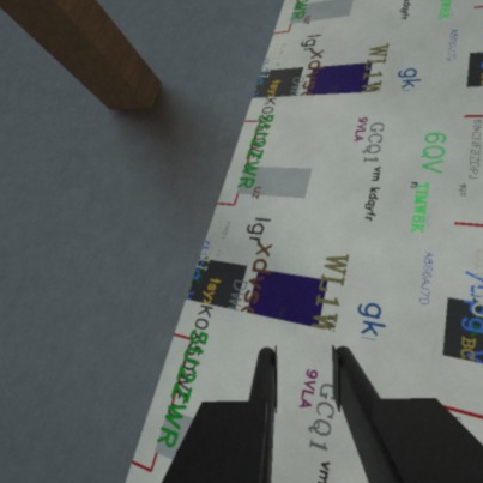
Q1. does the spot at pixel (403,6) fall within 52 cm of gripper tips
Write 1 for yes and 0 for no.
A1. 1

